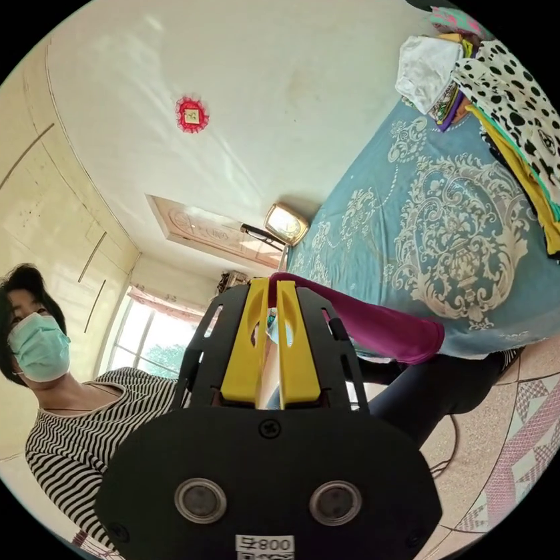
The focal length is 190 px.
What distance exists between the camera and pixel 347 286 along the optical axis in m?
0.927

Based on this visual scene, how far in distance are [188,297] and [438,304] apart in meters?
5.088

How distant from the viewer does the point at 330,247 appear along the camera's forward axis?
135.4 centimetres

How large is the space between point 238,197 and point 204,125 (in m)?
0.922

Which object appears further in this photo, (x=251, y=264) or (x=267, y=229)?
(x=251, y=264)

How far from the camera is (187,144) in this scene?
1.443 metres

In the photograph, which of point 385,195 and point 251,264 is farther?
point 251,264

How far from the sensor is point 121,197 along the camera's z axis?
2.392m

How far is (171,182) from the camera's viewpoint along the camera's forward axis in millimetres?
1979

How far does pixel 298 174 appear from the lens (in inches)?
62.47

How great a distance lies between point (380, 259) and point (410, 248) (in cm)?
16.4

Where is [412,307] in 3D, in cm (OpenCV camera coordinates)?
(40.2, 7.9, 48.0)

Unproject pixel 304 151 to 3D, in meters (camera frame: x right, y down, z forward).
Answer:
(0.215, -1.071, 1.345)

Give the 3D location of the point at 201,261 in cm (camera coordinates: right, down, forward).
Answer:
(-181.8, -44.4, 411.5)

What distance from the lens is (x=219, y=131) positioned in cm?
128.9

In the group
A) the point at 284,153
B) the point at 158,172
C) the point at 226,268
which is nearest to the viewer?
the point at 284,153

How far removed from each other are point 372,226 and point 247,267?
10.462 feet

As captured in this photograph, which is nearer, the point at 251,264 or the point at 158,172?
the point at 158,172

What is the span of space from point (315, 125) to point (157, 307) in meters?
5.196

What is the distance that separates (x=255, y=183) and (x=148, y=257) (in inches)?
178.69

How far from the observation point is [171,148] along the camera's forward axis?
1488mm

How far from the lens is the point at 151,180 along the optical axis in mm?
1967

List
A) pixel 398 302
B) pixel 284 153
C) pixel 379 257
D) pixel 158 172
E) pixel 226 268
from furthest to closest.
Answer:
pixel 226 268, pixel 158 172, pixel 284 153, pixel 379 257, pixel 398 302
